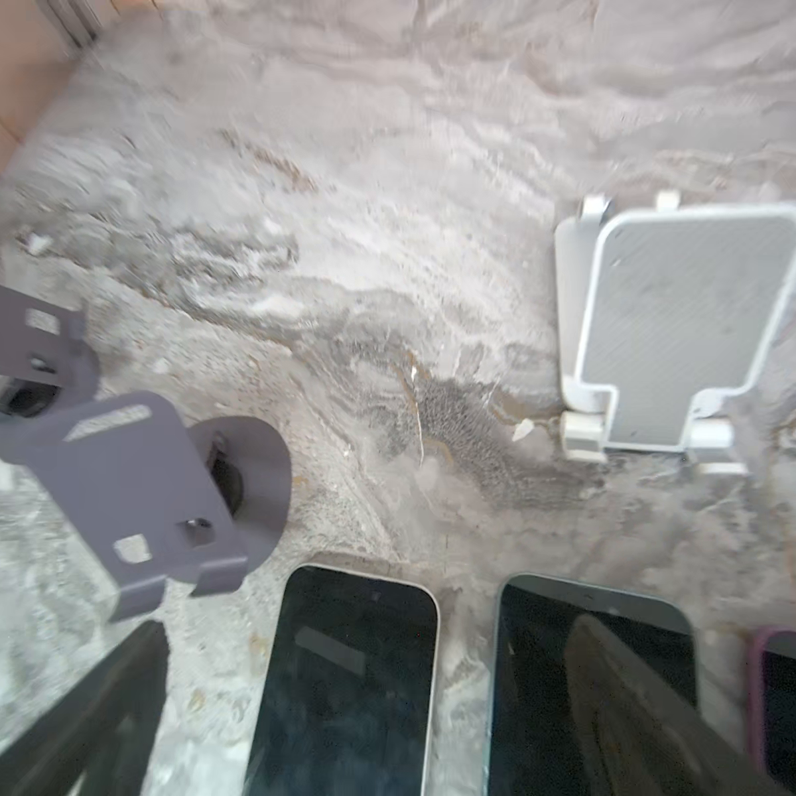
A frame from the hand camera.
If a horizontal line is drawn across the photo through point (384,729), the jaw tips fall above it.
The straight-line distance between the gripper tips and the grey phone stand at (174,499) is 10.3cm.
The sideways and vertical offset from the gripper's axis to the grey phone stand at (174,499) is 7.0cm to the left and 2.3cm down.
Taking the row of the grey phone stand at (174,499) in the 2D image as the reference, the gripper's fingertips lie below it.
